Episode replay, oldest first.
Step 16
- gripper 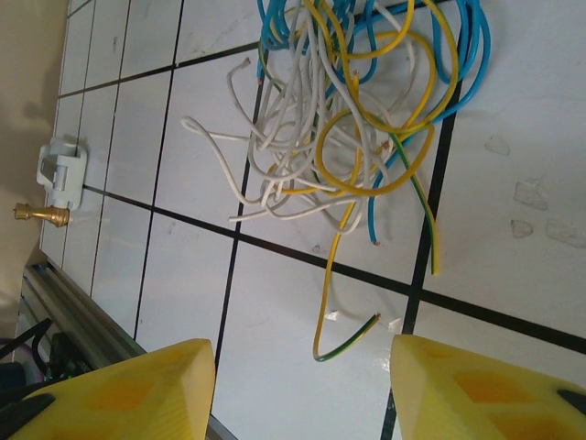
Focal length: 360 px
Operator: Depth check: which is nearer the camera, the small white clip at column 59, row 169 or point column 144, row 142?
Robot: point column 144, row 142
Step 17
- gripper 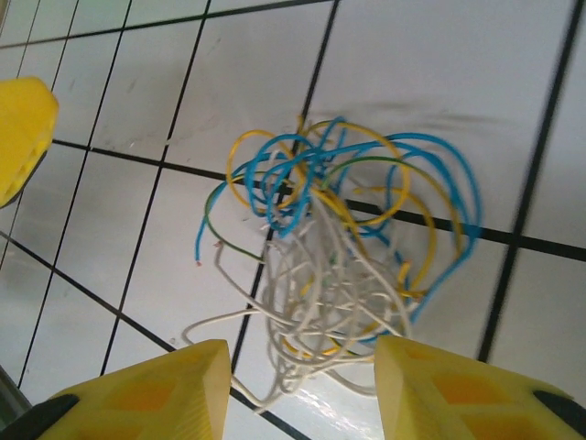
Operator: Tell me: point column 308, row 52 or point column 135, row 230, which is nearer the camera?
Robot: point column 308, row 52
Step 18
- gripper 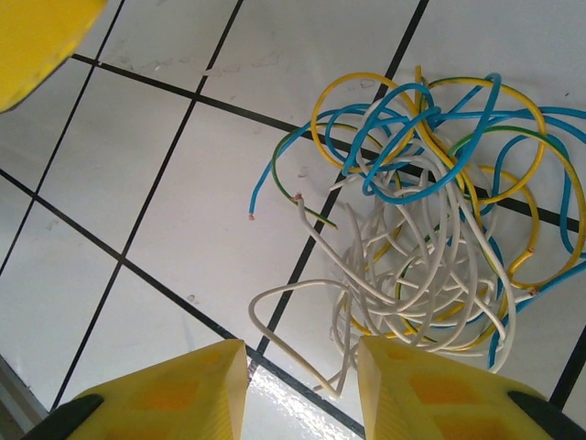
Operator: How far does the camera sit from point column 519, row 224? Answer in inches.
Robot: roughly 5.0 inches
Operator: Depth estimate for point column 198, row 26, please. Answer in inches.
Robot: roughly 8.3 inches
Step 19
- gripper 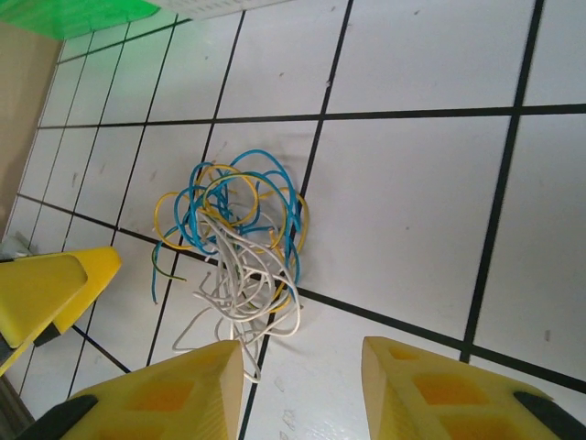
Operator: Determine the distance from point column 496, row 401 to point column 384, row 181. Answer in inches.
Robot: roughly 5.2 inches
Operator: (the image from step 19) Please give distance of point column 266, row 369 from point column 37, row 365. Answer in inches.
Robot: roughly 12.1 inches
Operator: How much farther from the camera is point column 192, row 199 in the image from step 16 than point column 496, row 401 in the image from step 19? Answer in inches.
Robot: 6.4 inches
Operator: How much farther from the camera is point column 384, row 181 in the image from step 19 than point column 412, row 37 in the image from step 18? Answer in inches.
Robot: 1.0 inches
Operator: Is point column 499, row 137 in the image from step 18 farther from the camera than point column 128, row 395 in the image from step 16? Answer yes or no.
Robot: yes
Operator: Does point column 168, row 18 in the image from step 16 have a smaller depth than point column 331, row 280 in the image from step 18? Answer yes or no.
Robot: no
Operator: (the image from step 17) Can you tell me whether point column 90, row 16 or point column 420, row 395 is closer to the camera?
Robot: point column 420, row 395
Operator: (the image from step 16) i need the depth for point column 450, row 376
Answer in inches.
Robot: roughly 2.7 inches
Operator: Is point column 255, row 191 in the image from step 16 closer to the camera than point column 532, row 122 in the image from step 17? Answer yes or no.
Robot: no
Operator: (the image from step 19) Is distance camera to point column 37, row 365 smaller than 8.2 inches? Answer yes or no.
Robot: no
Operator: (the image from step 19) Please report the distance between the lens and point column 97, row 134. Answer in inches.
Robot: roughly 15.6 inches
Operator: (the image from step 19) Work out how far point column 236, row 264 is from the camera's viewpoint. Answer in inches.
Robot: roughly 7.7 inches
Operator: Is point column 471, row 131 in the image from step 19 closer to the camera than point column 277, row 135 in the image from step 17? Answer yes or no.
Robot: yes
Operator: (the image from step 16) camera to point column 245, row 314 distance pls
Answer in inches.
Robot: roughly 7.1 inches
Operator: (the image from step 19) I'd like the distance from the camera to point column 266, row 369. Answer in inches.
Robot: roughly 7.8 inches
